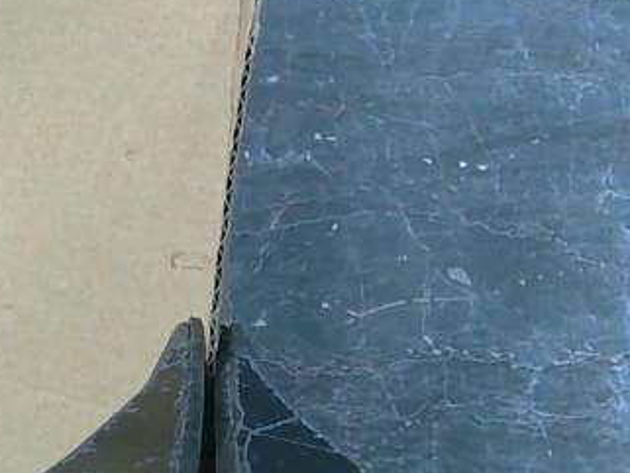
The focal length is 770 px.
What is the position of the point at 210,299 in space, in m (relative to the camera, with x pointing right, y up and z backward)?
(-0.024, -0.014, -0.172)

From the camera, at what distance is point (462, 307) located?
0.943 feet

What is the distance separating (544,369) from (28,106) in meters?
0.191

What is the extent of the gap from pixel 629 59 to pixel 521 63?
3.9 centimetres

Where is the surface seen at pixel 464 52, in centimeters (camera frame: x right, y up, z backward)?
(6.1, 7.7, -33.0)

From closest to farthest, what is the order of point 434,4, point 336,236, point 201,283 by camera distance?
point 201,283
point 336,236
point 434,4

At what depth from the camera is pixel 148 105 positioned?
172 mm

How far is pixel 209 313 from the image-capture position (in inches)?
6.78

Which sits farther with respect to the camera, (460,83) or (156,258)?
(460,83)

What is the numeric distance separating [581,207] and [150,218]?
18.1cm

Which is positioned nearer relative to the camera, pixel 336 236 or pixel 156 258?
pixel 156 258

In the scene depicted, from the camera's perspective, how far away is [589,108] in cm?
30.9

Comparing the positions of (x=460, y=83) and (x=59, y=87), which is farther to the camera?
(x=460, y=83)

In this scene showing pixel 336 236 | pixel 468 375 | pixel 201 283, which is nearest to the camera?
pixel 201 283

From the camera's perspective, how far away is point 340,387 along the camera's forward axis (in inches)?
11.16

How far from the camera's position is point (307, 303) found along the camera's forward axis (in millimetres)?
299

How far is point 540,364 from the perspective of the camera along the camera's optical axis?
274mm

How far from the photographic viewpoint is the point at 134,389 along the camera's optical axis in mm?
179

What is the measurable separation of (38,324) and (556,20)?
0.245m

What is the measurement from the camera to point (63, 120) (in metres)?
0.178

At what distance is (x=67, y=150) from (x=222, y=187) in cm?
4.1

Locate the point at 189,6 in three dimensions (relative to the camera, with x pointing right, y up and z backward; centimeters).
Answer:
(-2.8, 5.0, -16.7)

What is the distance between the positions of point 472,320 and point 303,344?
6.2 cm
